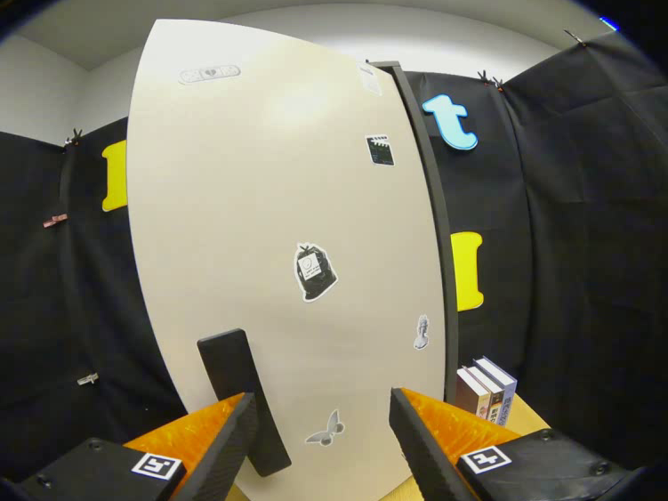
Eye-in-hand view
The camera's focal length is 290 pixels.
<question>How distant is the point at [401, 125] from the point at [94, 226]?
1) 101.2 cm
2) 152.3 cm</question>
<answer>1</answer>
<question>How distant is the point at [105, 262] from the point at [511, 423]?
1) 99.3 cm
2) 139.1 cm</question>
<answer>2</answer>
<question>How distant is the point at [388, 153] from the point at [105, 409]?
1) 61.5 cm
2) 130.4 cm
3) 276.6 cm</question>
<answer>2</answer>
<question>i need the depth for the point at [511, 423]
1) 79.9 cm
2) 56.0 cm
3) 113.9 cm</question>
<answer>2</answer>
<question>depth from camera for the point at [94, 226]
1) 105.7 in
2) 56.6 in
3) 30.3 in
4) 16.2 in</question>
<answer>3</answer>
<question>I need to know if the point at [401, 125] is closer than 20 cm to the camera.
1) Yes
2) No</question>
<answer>2</answer>
